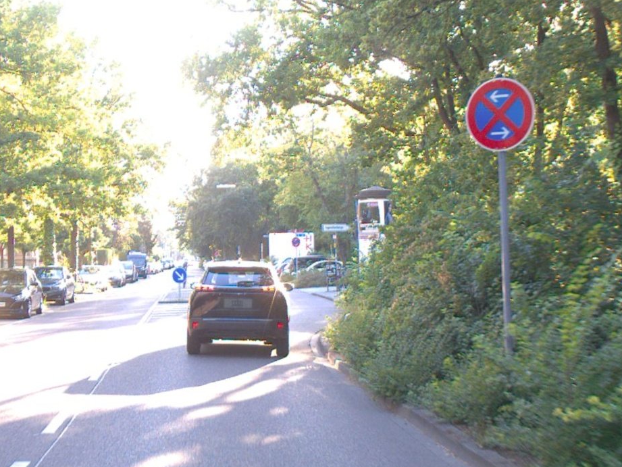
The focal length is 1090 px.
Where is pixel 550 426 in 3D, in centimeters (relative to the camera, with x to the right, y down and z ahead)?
(159, 123, 744)

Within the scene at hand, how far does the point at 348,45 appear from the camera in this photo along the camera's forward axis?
20.4 meters

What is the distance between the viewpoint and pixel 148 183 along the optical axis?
5798 centimetres

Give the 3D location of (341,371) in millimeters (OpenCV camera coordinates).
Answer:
(432, 1896, 15785)

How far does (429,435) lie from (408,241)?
21.2 feet

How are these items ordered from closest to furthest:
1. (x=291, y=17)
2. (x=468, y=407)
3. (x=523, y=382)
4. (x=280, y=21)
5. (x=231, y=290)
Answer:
(x=523, y=382), (x=468, y=407), (x=231, y=290), (x=291, y=17), (x=280, y=21)

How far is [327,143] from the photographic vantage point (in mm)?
77204

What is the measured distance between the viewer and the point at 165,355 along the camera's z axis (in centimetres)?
1787

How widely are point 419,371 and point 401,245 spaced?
4621 mm

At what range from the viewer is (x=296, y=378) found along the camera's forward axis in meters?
14.8

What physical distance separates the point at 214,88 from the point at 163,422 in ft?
66.1

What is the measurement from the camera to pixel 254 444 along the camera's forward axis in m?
9.30

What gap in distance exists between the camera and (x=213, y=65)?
30.6m

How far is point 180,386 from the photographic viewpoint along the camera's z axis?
1347 cm

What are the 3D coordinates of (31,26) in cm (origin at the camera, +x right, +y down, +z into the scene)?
(-524, -370, 2013)

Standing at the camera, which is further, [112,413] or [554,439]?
[112,413]

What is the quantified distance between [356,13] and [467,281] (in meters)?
7.73

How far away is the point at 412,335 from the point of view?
13574 mm

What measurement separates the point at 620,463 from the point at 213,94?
24275 mm

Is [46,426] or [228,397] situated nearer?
[46,426]

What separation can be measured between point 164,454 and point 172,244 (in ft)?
111

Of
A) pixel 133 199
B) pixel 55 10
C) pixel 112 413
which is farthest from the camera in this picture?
pixel 133 199

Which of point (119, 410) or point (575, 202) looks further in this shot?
point (119, 410)
